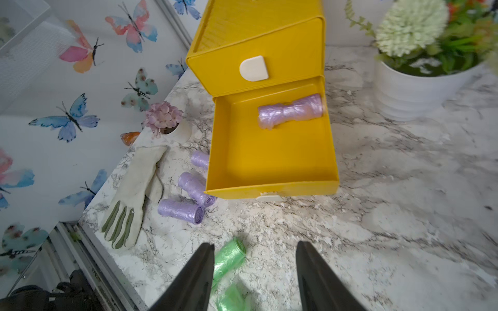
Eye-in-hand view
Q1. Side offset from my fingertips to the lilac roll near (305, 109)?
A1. Maybe 86mm right.

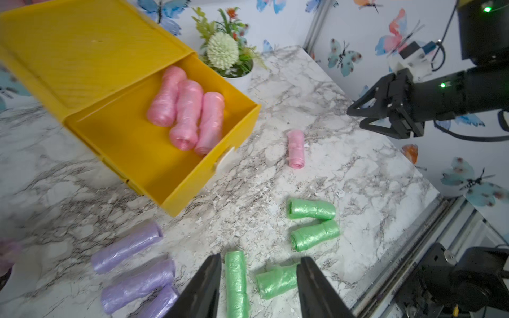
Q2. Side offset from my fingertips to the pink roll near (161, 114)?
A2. Maybe 138mm left.

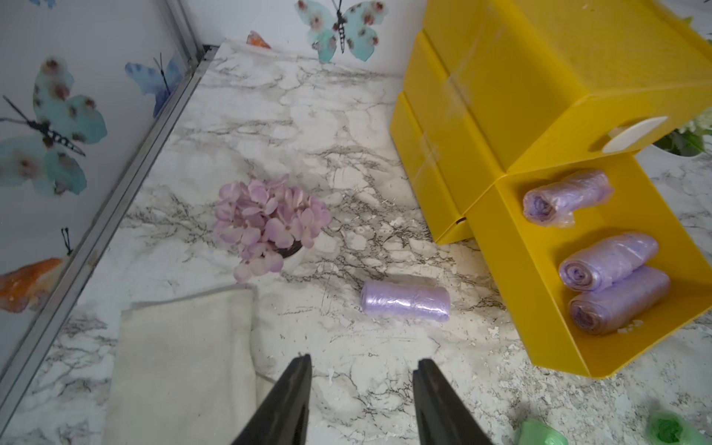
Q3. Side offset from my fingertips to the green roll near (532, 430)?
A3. Maybe 177mm right.

